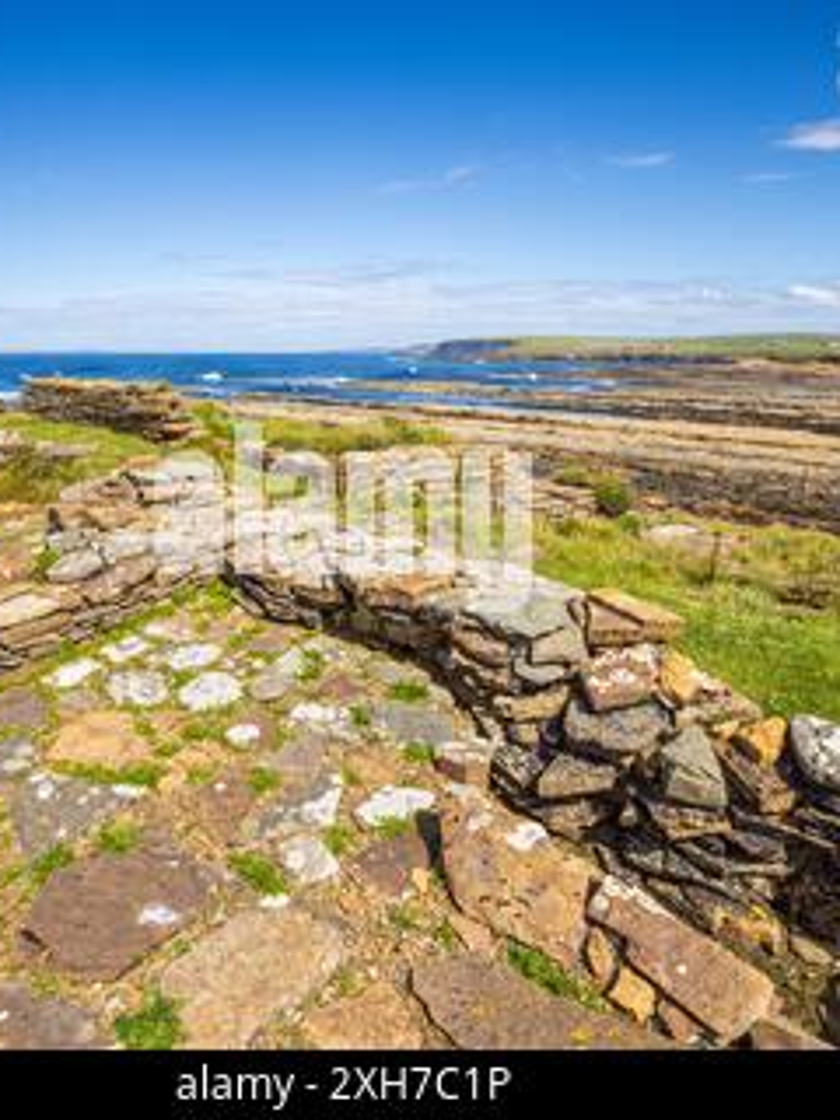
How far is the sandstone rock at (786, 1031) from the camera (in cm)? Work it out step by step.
Opposite edges: (748, 1044), (834, 1046)
Real size ≈ 32.9 cm
Apparent size = √((834 - 748)² + (1046 - 1044)²) = 86 px
Focal length ≈ 690 px
Depth = focal length · real size / apparent size = 690 · 32.9 / 86 = 264.0 cm
